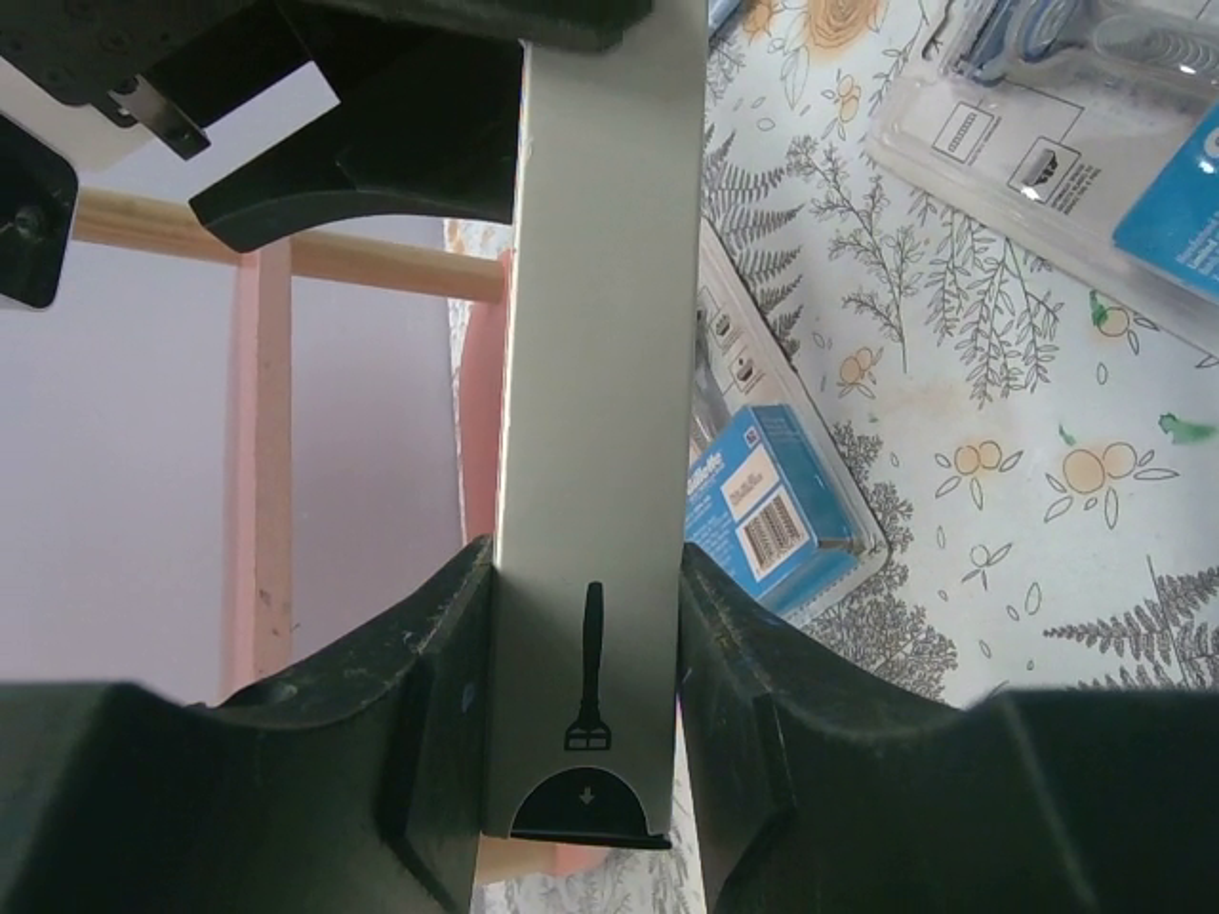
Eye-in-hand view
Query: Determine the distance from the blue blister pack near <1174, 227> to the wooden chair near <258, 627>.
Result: 13.2 inches.
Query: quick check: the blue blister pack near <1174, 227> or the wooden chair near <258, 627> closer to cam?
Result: The blue blister pack.
